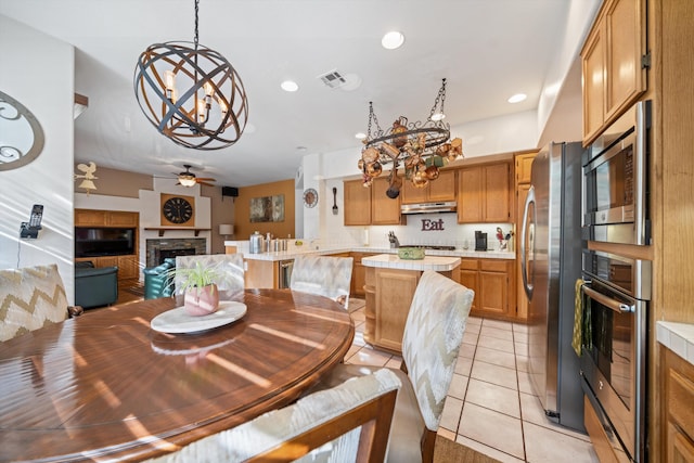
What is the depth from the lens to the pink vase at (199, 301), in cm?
128.6
